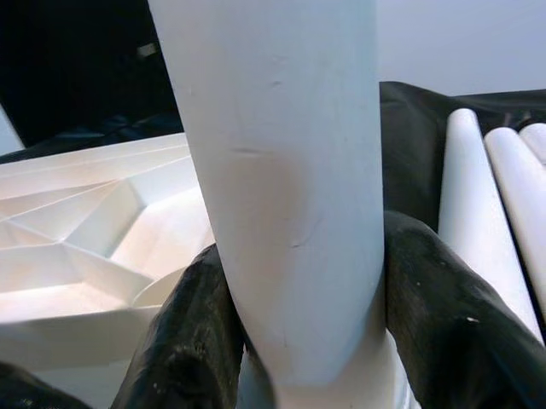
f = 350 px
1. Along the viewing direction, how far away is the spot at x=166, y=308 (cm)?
Close to 6.5 cm.
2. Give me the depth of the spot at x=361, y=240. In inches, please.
The depth is 2.6 in.
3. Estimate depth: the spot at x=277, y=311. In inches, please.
2.7 in or so.
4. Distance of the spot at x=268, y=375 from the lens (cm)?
That's 7.6 cm.
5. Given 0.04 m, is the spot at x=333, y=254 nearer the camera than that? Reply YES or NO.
NO
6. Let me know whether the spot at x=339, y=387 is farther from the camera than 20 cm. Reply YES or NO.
NO
